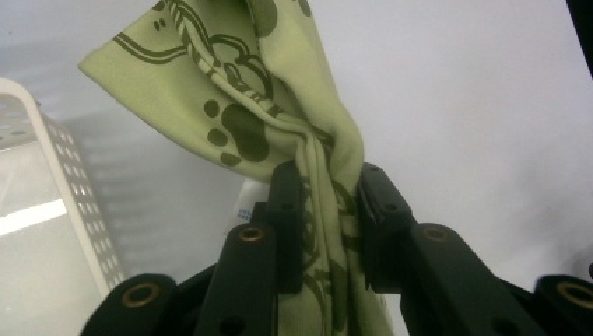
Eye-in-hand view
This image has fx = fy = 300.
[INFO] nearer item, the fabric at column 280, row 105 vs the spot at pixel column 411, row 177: the fabric at column 280, row 105
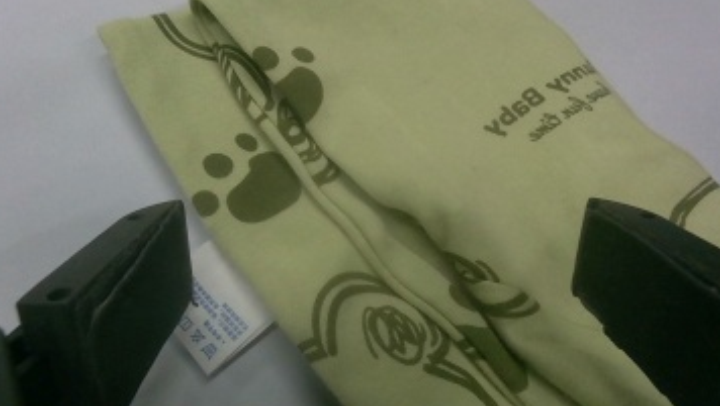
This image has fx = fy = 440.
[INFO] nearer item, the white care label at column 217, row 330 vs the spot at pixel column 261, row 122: the white care label at column 217, row 330
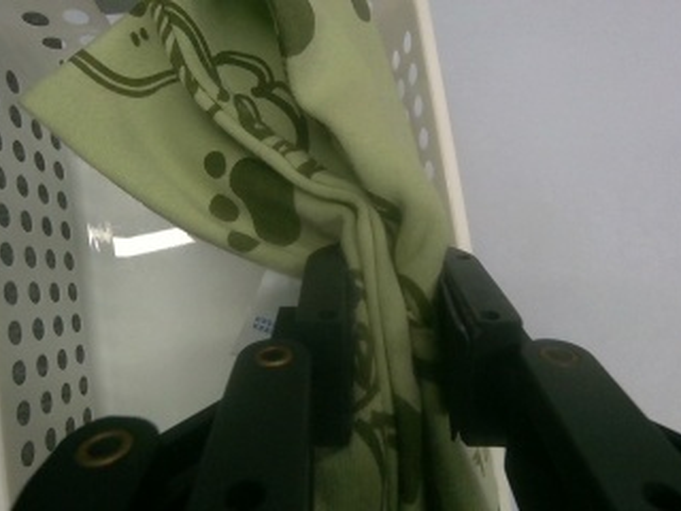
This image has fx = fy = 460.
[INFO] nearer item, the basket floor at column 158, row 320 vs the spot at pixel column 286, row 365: the spot at pixel column 286, row 365
